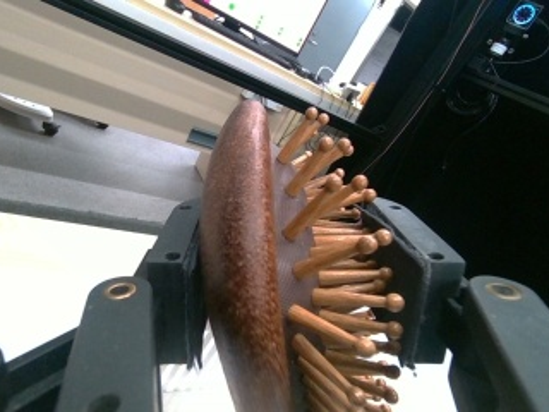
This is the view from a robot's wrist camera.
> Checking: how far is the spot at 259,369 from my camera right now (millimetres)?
Around 69 mm.
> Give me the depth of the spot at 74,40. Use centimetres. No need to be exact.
Looks like 106 cm.
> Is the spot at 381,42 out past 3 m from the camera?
Yes.
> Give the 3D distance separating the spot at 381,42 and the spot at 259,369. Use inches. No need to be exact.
My estimate is 228 in.
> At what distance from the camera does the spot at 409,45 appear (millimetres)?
Maybe 1231 mm.
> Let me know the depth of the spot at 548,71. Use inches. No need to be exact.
47 in from the camera.
